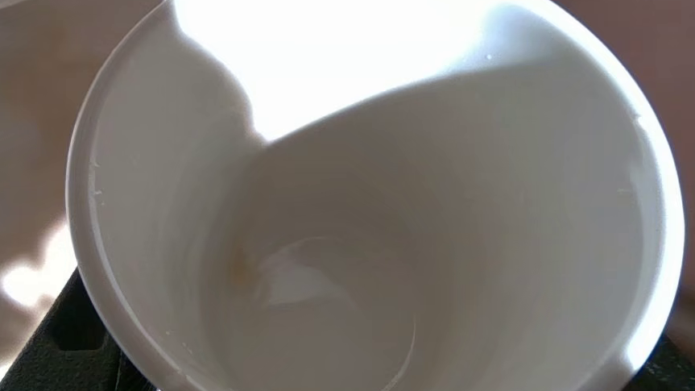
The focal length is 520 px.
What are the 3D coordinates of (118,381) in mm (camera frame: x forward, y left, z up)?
(70, 33, -27)

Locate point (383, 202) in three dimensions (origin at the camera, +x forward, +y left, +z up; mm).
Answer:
(133, -9, -2)

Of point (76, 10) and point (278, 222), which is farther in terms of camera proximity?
point (76, 10)

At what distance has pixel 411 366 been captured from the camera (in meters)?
0.131

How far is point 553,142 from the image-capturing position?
9.4 centimetres

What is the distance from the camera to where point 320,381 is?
12.9 cm

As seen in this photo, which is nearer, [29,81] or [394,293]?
[394,293]

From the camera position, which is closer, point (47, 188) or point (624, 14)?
point (47, 188)

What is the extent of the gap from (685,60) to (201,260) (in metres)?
0.498

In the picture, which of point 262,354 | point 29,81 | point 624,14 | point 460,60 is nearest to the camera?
point 460,60

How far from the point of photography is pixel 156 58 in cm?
8.3

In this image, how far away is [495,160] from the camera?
107mm

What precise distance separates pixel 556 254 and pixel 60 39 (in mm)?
230

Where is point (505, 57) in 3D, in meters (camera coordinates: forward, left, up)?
(0.093, -0.027, 0.024)

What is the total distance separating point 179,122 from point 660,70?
1.692 feet

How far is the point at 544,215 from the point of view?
0.322 ft

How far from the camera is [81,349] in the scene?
73 millimetres

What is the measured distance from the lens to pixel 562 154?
0.092 meters

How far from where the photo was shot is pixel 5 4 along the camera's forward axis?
0.209 metres

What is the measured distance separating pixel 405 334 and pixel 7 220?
0.198 meters

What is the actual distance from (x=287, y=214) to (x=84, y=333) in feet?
0.215

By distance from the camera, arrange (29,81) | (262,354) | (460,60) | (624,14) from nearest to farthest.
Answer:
1. (460,60)
2. (262,354)
3. (29,81)
4. (624,14)

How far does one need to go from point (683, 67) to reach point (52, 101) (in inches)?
19.61
